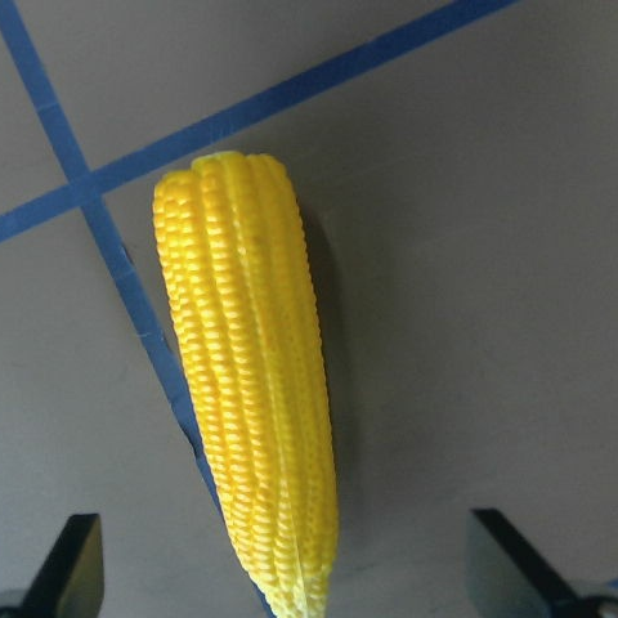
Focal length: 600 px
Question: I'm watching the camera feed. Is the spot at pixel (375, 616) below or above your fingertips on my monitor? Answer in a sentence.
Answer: In the picture, the spot at pixel (375, 616) is below the fingertips.

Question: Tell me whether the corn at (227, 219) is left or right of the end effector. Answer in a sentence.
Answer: I'd say left.

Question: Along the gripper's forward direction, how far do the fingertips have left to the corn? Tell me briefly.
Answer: 1.5 inches or so.

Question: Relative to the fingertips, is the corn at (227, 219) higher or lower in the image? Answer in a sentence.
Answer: In the image, the corn at (227, 219) appears higher than the fingertips.

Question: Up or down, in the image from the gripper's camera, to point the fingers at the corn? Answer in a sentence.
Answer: It has to go up to point at the corn.

